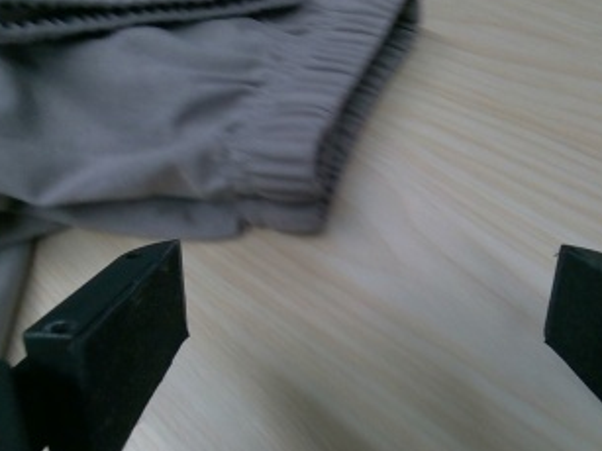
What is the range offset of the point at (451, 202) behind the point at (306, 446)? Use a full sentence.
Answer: The depth of the point at (451, 202) minus the depth of the point at (306, 446) comes out to 1.3 inches.
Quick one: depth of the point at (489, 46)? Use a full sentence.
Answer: The estimated depth of the point at (489, 46) from the camera is 7.5 inches.
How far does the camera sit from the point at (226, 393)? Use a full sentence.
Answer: The point at (226, 393) sits 5.1 inches from the camera.
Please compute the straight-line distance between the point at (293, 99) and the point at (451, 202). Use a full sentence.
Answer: The Euclidean distance from the point at (293, 99) to the point at (451, 202) measures 2.7 inches.
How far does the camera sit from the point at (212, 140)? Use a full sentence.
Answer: The distance between the lens and the point at (212, 140) is 6.0 inches.
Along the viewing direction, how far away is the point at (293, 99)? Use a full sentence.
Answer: The point at (293, 99) has a depth from the camera of 6.2 inches.
